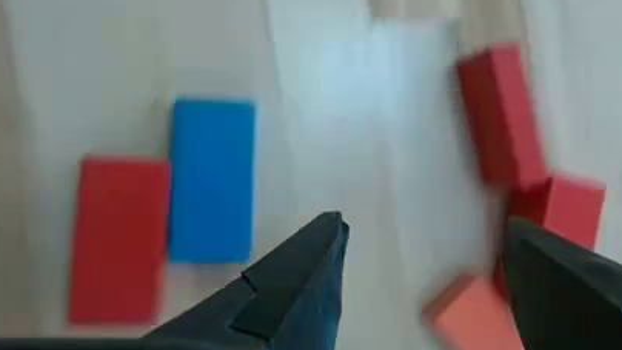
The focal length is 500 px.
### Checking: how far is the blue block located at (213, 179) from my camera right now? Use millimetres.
194 millimetres.

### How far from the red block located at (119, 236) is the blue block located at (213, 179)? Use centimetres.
3.7 centimetres.

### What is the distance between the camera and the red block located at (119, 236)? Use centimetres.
18.8 centimetres.

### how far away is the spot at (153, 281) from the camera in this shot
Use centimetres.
19.1 centimetres.

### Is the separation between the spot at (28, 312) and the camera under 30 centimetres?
Yes.

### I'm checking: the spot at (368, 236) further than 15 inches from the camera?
No.

